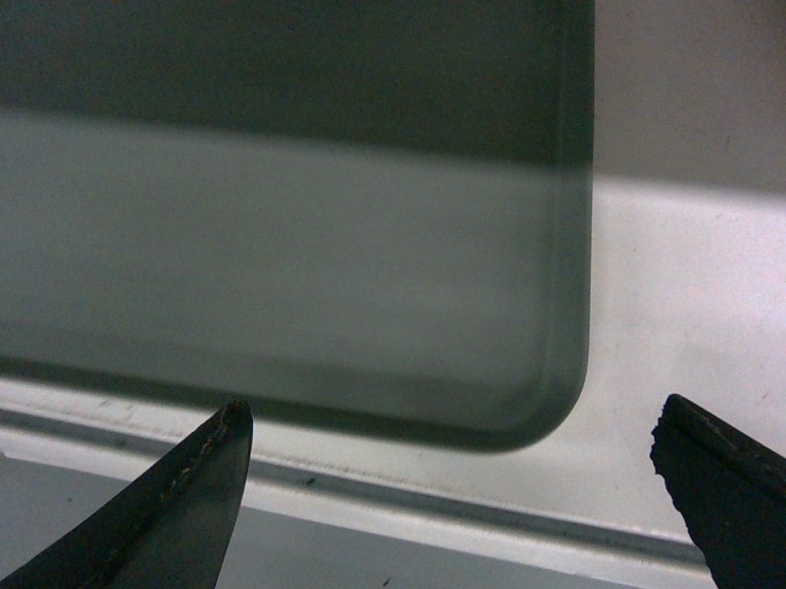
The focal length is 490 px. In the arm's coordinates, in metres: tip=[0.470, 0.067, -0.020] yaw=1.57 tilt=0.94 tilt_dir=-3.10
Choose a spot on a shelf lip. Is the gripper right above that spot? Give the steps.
Shelf lip: at (369, 507)
Where the gripper would land: (445, 453)
Offset right in the image ≈ -0.026 m
Offset up in the image ≈ -0.016 m
Image right, in the arm's axes = (cos(yaw), sin(yaw)) = (cos(1.57), sin(1.57)) = (0.001, 1.000)
Image up, in the arm's axes = (-sin(yaw), cos(yaw)) = (-1.000, 0.001)
Move = offset right * image right + offset up * image up = -0.026 * (0.001, 1.000) + (-0.016) * (-1.000, 0.001) = (0.016, -0.026) m
Target = tip + move = (0.470, 0.067) + (0.016, -0.026) = (0.486, 0.041) m
Length of the move = sqrt(0.016^2 + (-0.026)^2) = 0.031 m
Lined up (within 0.02 m)? 0.031 >= 0.02, so no
